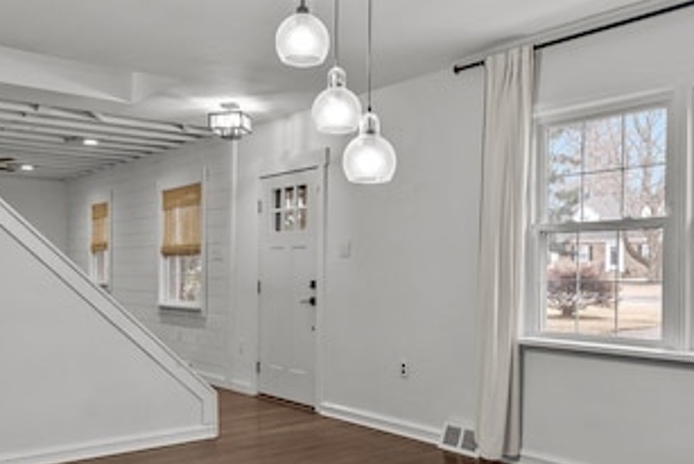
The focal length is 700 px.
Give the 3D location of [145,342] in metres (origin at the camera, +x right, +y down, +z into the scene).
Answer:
(-1.43, 0.80, 4.94)

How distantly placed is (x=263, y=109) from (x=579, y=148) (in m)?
3.02

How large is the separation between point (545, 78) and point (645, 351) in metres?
1.78

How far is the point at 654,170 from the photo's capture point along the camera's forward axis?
401 centimetres

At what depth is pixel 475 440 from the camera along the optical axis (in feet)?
15.1

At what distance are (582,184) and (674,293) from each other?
0.90 m

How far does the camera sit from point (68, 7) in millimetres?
4064

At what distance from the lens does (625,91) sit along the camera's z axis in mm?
4066

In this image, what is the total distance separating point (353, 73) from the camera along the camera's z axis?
5.24m

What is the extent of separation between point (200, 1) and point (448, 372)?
9.36 feet

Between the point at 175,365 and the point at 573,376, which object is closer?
the point at 573,376

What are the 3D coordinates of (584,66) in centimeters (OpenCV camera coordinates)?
(141, -96, 429)

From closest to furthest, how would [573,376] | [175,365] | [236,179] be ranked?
[573,376]
[175,365]
[236,179]

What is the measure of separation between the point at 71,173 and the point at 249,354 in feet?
15.8

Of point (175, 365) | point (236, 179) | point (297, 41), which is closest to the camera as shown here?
point (297, 41)

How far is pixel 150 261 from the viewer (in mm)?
8643

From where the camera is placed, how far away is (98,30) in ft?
14.5

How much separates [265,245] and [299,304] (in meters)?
0.80

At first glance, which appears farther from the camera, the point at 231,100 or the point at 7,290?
the point at 231,100

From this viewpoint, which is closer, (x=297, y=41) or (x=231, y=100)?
(x=297, y=41)

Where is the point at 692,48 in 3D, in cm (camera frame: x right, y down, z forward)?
(182, -95, 381)

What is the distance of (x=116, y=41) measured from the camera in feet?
15.2

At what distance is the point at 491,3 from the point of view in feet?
13.0
